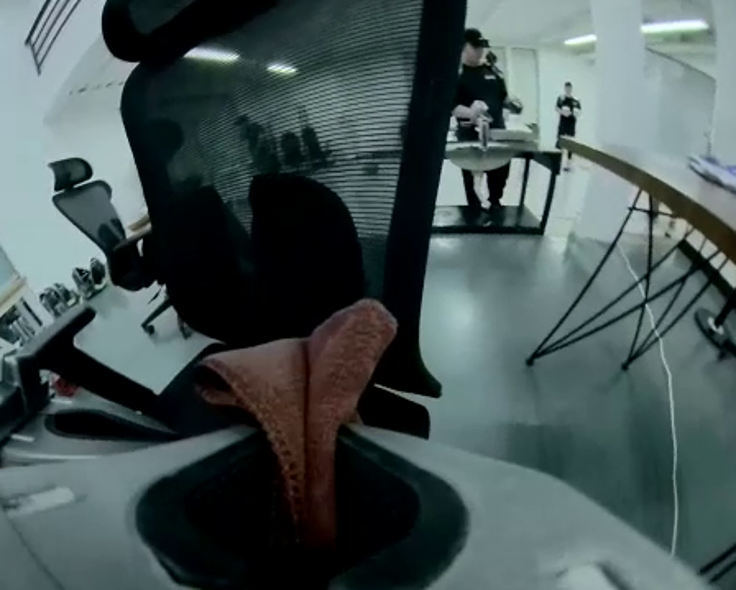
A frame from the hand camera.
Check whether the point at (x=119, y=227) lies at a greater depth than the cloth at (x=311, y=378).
yes

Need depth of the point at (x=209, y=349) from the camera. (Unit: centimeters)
~46.0 cm

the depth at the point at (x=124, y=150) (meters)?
~2.257 m

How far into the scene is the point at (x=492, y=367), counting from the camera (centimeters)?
~88.4 cm

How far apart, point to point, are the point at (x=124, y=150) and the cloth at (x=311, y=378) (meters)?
~4.677 m

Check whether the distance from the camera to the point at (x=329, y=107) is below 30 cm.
yes

